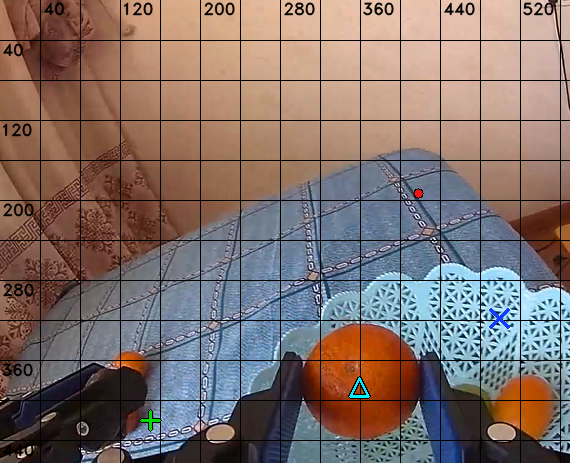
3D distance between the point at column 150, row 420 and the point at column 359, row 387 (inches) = 12
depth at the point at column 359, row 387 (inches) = 4
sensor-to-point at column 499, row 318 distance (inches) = 8
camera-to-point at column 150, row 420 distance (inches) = 13
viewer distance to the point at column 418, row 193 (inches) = 17
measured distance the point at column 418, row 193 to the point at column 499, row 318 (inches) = 9
